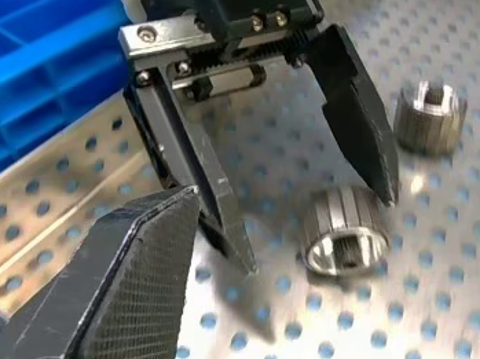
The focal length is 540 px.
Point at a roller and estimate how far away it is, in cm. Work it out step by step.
Pixel: (345, 229)
Endpoints: (331, 187), (351, 276)
Span in the image = sqrt((351 - 331)^2 + (276 - 187)^2) = 91 px
Real span: about 3.9 cm
Depth = focal length * real span / span in the image = 540 * 3.9 / 91 = 23.1 cm
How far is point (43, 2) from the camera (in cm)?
30.8
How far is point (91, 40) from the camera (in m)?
0.219
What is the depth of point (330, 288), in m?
0.215
